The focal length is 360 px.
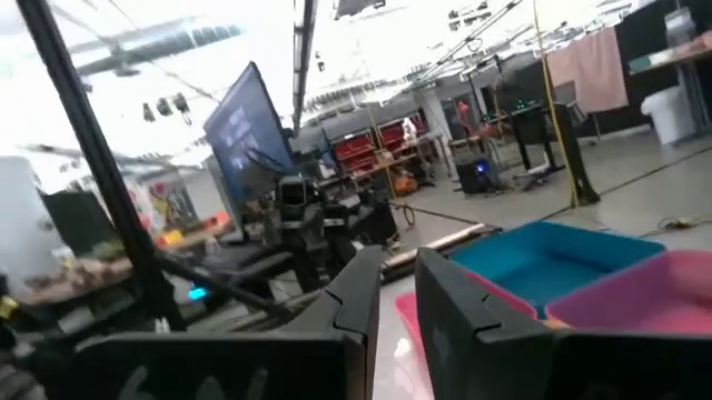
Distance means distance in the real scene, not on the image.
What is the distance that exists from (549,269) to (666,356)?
0.65 metres

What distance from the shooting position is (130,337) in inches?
1.38

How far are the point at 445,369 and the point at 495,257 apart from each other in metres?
0.62

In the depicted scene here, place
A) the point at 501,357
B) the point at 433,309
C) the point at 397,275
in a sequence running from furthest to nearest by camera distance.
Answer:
the point at 397,275
the point at 433,309
the point at 501,357

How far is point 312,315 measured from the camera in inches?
2.62

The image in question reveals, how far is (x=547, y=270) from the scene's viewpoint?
0.61 meters

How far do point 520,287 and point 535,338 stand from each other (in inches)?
23.47

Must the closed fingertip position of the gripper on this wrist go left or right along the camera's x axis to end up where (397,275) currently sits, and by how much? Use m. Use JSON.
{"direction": "right", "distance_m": 0.080}

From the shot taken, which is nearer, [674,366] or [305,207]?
[674,366]

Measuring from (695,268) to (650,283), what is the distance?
0.05 m

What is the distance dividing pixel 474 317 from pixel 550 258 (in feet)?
2.20

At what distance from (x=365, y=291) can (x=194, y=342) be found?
43mm

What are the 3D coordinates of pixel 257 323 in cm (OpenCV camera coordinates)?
(-21.9, 26.8, 79.0)

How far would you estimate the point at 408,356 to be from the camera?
485mm

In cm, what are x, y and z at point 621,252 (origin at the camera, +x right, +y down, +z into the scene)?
(36.7, 7.1, 49.7)

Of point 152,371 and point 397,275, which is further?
point 397,275

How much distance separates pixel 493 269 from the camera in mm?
652

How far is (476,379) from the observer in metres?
0.07

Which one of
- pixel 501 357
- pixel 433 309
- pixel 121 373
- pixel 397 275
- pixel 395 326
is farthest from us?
pixel 397 275

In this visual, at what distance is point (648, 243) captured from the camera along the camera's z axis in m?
0.45

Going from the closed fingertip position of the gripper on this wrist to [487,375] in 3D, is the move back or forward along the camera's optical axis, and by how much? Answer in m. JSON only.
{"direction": "back", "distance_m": 0.046}

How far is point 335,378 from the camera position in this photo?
0.04 meters

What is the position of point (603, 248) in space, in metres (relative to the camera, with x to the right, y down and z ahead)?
(0.364, 0.069, 0.529)

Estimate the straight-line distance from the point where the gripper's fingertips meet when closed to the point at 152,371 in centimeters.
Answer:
8.0

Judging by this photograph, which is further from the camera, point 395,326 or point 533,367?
point 395,326

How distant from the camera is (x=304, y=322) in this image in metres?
0.06

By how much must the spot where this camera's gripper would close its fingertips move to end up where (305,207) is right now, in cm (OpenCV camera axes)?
(-10.3, -0.9, 53.2)
